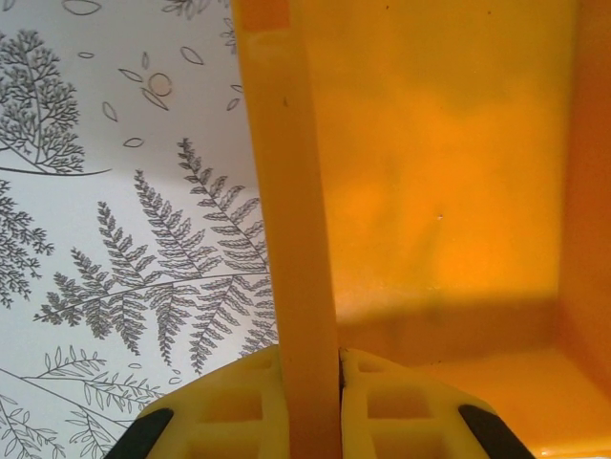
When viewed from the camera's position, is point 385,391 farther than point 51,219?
No

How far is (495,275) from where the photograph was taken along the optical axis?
0.15 meters

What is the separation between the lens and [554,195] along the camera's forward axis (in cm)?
14.0

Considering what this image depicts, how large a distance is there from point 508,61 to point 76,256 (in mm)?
170

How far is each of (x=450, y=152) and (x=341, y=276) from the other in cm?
6.1

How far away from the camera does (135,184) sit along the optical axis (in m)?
0.13

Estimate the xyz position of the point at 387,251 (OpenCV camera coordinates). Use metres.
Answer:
(0.030, 0.008, 0.142)

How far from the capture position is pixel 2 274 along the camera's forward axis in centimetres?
13.6

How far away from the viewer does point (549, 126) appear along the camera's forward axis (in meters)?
0.13

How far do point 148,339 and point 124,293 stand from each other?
0.070ft

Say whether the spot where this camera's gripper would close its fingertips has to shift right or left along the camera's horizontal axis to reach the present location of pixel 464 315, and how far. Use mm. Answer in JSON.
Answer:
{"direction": "right", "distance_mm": 62}

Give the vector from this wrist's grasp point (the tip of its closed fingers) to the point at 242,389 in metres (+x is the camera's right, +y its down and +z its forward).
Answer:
(-0.014, -0.004, -0.024)

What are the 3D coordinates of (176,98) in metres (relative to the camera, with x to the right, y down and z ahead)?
(-0.045, -0.045, 0.125)

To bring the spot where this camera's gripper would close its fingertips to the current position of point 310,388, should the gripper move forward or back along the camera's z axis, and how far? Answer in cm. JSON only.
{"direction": "back", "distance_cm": 2.6}

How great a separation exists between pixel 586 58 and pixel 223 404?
15.4cm

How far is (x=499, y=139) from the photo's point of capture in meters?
0.13

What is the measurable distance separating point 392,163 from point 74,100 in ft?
0.36

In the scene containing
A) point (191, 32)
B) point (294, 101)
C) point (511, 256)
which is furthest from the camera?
point (511, 256)

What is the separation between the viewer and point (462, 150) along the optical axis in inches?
5.27

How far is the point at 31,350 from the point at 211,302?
7.4 cm

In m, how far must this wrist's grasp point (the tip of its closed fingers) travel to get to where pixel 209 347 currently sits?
0.07

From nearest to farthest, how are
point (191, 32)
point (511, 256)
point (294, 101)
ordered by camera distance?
point (294, 101) → point (191, 32) → point (511, 256)

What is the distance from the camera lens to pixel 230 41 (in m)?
0.12

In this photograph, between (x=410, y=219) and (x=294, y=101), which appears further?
(x=410, y=219)

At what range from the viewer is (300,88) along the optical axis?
6.0 centimetres

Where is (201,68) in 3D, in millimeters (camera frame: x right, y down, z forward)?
(-36, -54, 123)

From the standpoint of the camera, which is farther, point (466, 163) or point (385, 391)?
point (466, 163)
